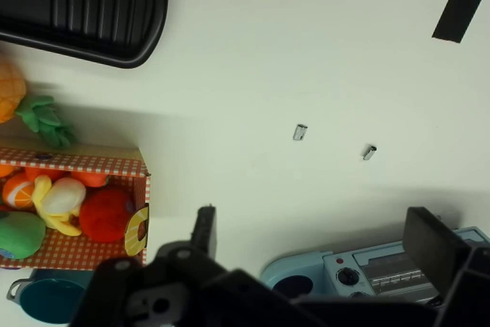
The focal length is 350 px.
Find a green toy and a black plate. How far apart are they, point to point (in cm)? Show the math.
Green toy: at (11, 230), depth ≈ 46.8 cm
Black plate: at (104, 31), depth ≈ 43.9 cm
Offset in the image plane ≈ 28.7 cm
Depth offset = 46.8 - 43.9 = 2.9 cm
Total distance = sqrt(offset in the image plane^2 + depth offset^2) = sqrt(28.7^2 + 2.9^2) = 28.8 cm
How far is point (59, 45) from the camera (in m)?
0.424
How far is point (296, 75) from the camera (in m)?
0.507
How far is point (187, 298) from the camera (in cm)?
11.4
